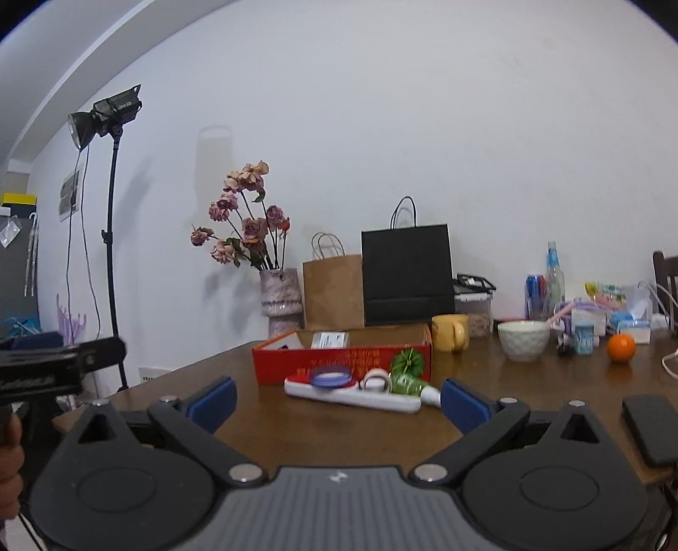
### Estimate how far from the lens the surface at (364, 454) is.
~317 mm

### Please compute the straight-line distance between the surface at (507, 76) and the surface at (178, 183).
~1424 mm

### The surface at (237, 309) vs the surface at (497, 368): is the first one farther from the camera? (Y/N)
Y

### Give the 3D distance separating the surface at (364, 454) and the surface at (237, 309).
~962 mm

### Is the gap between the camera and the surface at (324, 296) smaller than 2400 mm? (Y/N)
Y

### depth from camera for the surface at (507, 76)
~795 mm

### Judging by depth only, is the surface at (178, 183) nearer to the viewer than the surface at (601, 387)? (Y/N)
N

